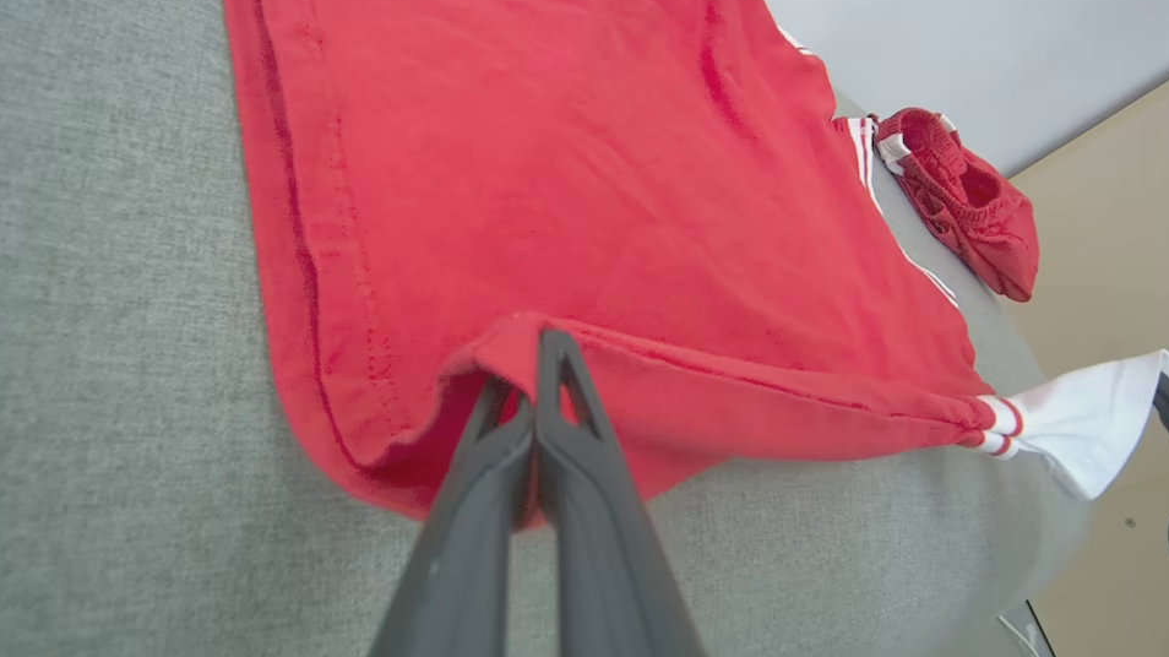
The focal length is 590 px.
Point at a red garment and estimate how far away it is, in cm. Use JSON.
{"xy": [977, 211], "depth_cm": 44.4}
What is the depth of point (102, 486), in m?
0.102
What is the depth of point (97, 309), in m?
0.111
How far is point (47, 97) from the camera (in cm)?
11.9
